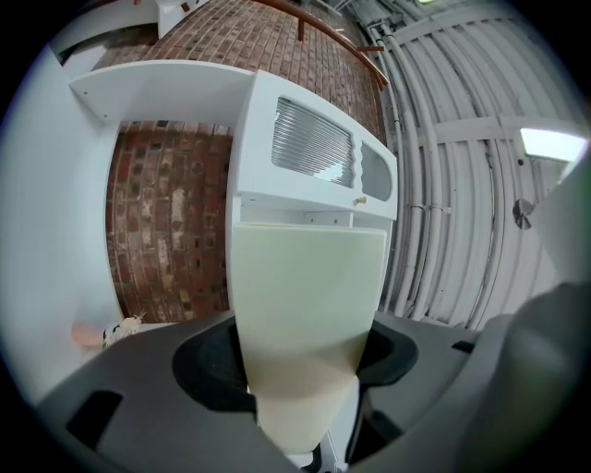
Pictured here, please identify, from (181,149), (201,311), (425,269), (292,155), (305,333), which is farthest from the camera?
(425,269)

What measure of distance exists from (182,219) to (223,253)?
0.665ft

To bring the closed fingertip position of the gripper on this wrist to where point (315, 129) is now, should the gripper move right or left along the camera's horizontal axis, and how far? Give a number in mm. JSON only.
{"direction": "right", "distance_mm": 36}

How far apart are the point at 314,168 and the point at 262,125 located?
0.478ft

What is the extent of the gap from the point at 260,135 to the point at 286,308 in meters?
0.289

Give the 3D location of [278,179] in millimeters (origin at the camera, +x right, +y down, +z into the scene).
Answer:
(-37, -110, 256)

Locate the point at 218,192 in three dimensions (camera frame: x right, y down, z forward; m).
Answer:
(-0.298, -0.167, 0.473)

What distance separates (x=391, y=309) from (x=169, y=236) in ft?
5.708

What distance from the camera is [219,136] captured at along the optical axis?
1.428 feet

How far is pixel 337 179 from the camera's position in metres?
0.347

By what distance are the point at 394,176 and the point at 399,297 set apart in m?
1.044

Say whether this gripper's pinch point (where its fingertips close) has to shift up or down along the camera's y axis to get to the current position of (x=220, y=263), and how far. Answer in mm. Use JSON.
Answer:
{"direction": "down", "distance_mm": 54}

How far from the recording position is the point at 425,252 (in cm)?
110.1

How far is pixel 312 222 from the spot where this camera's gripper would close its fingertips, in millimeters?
463

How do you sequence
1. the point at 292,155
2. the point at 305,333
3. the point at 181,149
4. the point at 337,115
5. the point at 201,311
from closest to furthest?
the point at 305,333 → the point at 292,155 → the point at 337,115 → the point at 181,149 → the point at 201,311

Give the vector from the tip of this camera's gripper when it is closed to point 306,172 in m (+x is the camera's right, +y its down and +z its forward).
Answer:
(0.011, -0.197, 0.183)

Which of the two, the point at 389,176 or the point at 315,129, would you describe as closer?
the point at 315,129

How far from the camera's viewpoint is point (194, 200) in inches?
17.01

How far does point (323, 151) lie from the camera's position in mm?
315

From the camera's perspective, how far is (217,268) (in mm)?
506

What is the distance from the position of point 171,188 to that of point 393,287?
1.725 meters

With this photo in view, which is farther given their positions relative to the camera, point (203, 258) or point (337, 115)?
point (203, 258)

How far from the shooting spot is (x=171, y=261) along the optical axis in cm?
41.0

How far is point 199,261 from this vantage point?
1.536ft

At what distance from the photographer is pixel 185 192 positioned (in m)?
0.410

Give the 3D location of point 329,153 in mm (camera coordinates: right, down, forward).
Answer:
(82, -215, 325)
